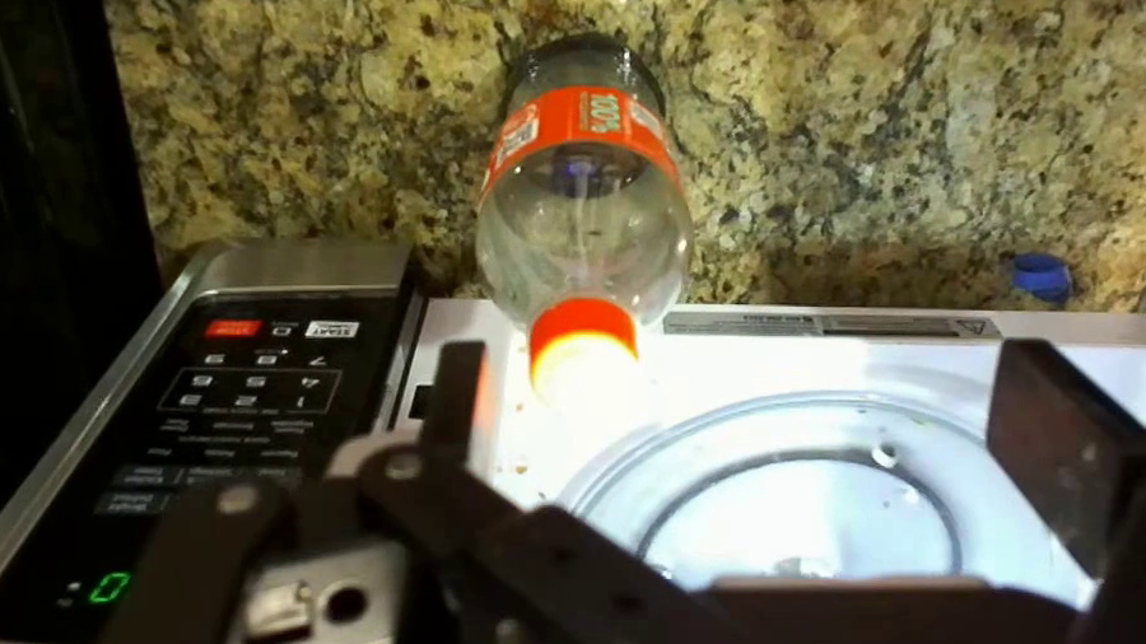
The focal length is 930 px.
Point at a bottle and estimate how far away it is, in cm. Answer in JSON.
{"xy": [581, 209], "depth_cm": 28.3}
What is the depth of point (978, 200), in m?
0.458
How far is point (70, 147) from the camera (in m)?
0.429
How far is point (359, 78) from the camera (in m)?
0.429
